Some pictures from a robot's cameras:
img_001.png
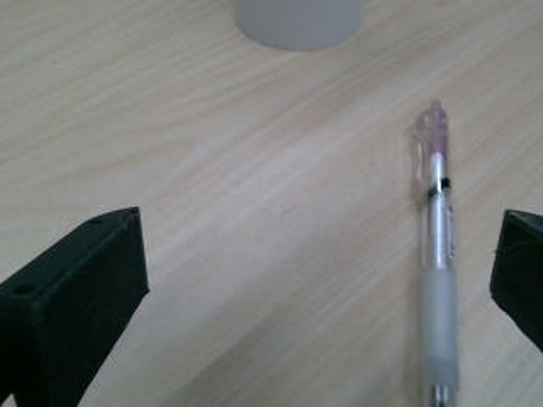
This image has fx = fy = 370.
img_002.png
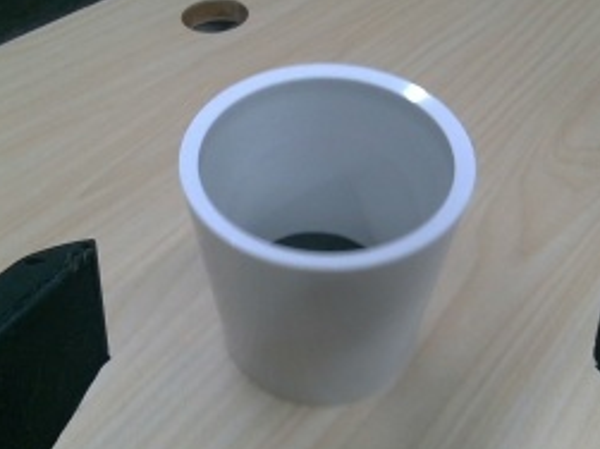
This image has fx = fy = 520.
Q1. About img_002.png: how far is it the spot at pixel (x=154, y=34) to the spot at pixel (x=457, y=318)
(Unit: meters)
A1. 0.285 m

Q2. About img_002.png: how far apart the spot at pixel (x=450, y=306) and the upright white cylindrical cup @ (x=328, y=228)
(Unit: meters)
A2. 0.064 m

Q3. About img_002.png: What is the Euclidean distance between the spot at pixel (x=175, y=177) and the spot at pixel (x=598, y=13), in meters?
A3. 0.336 m

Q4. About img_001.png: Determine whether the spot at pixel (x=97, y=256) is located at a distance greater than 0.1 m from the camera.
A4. No

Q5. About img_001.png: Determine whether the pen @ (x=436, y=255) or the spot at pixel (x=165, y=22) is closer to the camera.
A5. The pen @ (x=436, y=255)

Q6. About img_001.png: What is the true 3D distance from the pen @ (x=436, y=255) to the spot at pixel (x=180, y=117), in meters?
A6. 0.134 m

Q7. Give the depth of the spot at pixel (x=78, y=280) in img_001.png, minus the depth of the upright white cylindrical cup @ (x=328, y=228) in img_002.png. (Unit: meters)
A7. -0.160 m

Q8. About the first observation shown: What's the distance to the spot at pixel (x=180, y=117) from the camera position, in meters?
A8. 0.185 m

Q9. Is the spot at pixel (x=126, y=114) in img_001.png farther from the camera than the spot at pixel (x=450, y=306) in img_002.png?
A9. No

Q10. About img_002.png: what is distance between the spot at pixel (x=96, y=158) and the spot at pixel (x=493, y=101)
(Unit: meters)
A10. 0.237 m

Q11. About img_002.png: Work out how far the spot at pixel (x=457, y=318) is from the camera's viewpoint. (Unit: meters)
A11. 0.222 m

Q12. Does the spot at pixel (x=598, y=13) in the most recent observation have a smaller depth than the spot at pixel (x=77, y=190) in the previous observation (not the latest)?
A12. No

